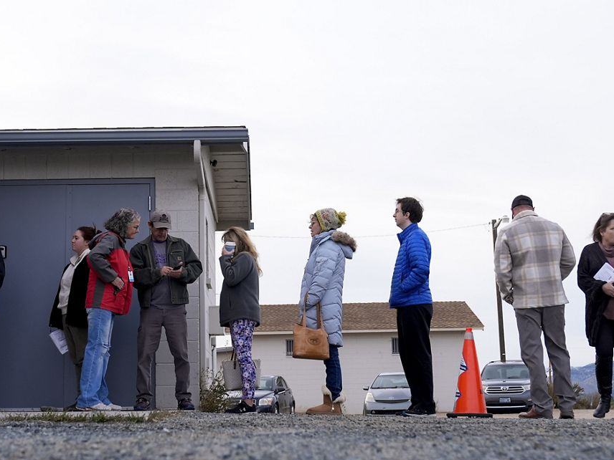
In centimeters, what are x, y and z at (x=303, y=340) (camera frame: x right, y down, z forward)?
(-3, 94, 787)

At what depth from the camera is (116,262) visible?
772cm

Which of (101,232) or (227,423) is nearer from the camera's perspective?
(227,423)

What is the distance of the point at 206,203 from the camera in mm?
10530

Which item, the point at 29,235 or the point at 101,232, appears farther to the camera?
the point at 29,235

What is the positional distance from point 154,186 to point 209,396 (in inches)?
90.1

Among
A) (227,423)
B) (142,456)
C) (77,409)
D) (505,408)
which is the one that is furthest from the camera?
(505,408)

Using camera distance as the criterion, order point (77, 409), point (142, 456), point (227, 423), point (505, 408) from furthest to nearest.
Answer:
point (505, 408), point (77, 409), point (227, 423), point (142, 456)

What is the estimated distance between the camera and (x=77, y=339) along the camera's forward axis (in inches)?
337

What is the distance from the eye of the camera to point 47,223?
943cm

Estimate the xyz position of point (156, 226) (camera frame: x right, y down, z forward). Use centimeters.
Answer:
(-136, -3, 831)

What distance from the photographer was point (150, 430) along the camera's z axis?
5.09m

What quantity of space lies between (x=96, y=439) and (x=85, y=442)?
0.64 feet

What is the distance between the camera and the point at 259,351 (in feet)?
125

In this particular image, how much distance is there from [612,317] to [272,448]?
456 cm

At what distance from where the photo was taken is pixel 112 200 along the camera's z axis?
9.54 meters

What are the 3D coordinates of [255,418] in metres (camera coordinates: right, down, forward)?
(-0.37, 1.36, 6.71)

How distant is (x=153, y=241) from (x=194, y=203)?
48.4 inches

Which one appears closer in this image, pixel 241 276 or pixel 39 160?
pixel 241 276

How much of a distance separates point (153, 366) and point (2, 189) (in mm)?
2462

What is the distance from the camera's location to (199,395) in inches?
362

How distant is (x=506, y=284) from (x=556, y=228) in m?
0.59

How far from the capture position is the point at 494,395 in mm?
21537
